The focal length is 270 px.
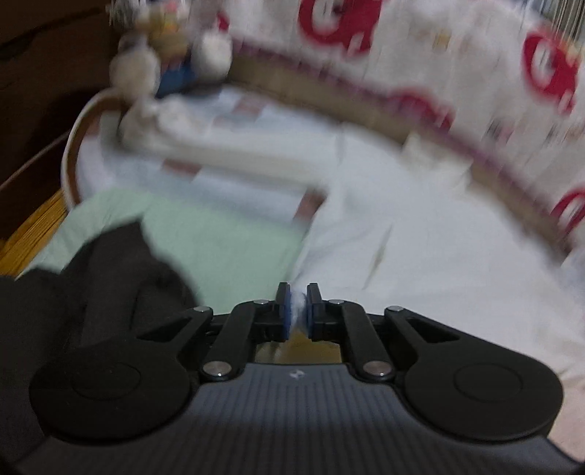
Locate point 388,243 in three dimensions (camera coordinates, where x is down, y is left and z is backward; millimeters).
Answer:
(29, -142, -407)

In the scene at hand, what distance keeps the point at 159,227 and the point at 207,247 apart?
0.215ft

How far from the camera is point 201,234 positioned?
1.036ft

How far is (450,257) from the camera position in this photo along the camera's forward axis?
0.419 meters

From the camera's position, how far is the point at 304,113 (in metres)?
0.669

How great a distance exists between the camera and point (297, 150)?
532 millimetres

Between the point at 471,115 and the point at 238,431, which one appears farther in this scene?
the point at 471,115

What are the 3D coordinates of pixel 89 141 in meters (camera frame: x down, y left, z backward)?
(-0.126, 0.312, -0.314)

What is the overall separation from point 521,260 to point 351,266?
0.494 m

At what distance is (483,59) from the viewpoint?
1.462 feet

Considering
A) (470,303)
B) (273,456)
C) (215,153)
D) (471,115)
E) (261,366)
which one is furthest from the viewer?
(471,115)

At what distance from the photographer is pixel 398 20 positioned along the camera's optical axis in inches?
18.21

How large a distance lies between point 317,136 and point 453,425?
604 millimetres

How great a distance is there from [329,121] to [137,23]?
536 mm

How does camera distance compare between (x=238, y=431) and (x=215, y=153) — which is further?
(x=215, y=153)

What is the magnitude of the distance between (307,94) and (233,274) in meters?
0.557

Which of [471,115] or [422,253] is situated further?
[471,115]

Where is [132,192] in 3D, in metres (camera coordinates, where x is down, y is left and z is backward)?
(-0.044, 0.219, -0.321)

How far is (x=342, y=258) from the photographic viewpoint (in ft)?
1.196

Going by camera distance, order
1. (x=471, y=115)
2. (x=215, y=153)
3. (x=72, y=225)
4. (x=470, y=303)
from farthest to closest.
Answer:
(x=471, y=115) → (x=215, y=153) → (x=470, y=303) → (x=72, y=225)

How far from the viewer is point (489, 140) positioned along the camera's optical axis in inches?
22.25

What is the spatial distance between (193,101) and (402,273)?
1.911ft

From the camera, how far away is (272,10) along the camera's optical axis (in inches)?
20.83
